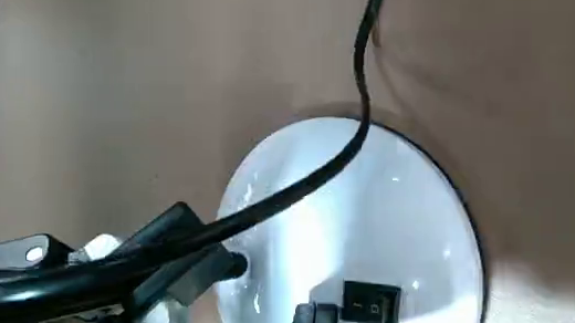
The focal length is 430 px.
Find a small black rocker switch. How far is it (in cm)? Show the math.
Position in the image: (369, 301)
Edge pixels: (342, 300), (398, 307)
Size in the image = sqrt((398 - 342)^2 + (307 - 300)^2) = 56 px
Physical size ≈ 2.5 cm
Distance from the camera = focal length * physical size / size in the image = 430 * 2.5 / 56 = 19.2 cm
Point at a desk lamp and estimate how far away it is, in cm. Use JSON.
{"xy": [355, 227], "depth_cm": 18.4}
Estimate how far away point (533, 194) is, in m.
0.16
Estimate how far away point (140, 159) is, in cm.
28.2
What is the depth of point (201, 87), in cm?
25.3
